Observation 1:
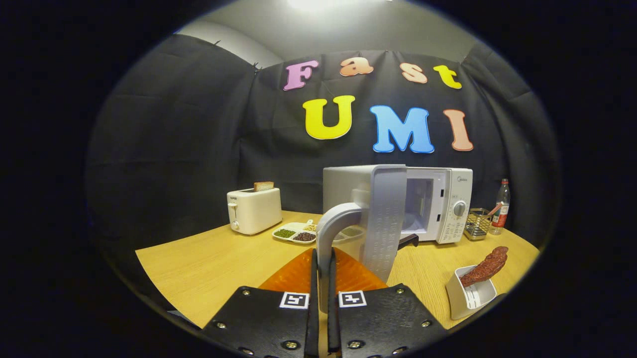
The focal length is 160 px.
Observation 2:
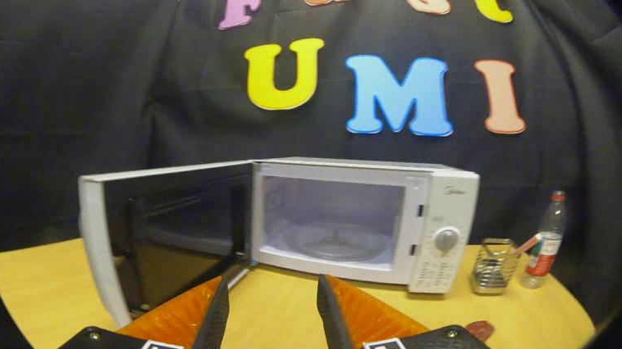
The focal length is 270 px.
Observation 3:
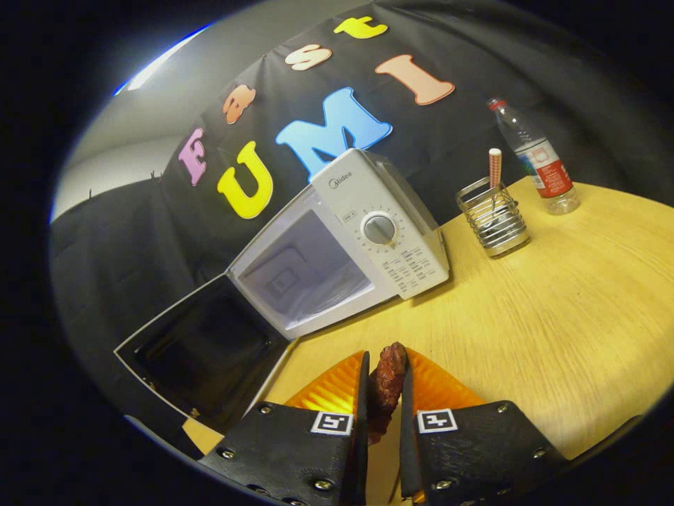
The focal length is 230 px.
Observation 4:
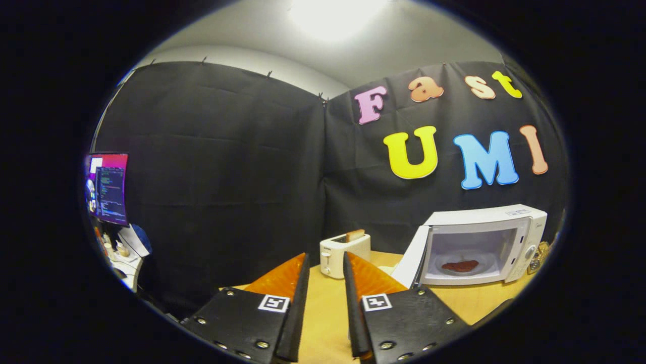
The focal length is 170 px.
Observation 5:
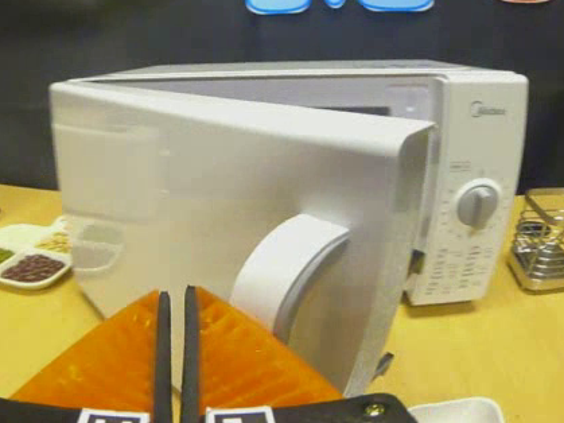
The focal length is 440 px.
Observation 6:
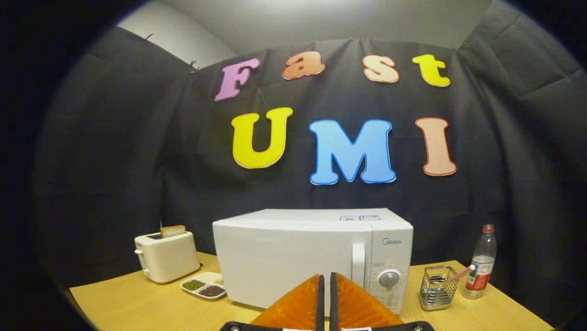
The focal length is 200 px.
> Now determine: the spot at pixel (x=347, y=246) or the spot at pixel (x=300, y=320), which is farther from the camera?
The spot at pixel (x=347, y=246) is more distant.
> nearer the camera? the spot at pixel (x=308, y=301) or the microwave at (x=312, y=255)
The spot at pixel (x=308, y=301) is nearer the lens.
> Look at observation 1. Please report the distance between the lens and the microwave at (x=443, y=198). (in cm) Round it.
It's about 31 cm away.
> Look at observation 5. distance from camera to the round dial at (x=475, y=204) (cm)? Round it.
Maybe 32 cm.
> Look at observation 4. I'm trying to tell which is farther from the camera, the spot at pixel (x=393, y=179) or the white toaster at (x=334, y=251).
The spot at pixel (x=393, y=179) is the farther one.
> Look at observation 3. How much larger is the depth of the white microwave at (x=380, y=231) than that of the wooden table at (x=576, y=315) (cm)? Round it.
About 18 cm further away.
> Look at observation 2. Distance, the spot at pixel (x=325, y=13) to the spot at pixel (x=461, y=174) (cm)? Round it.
Approximately 87 cm.
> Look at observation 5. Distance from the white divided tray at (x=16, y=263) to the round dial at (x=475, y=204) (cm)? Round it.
About 46 cm, straight-line.
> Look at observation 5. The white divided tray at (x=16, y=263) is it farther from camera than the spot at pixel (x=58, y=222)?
No
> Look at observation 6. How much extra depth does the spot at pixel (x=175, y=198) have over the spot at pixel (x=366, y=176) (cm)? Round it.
Estimated 19 cm.
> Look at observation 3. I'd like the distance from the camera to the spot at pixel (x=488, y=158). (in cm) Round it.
It's roughly 50 cm from the lens.
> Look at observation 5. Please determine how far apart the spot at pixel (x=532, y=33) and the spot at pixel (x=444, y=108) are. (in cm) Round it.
approx 57 cm
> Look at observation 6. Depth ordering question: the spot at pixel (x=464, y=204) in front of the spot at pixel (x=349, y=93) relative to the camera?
Yes
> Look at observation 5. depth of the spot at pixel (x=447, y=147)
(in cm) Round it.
Estimated at 31 cm.
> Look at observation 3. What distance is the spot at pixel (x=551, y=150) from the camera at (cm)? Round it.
Depth: 18 cm.
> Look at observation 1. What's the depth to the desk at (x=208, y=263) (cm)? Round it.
Approximately 28 cm.
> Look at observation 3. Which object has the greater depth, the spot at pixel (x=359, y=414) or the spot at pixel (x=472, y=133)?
The spot at pixel (x=472, y=133), by depth.
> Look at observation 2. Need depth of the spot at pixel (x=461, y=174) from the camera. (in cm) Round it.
35 cm from the camera.
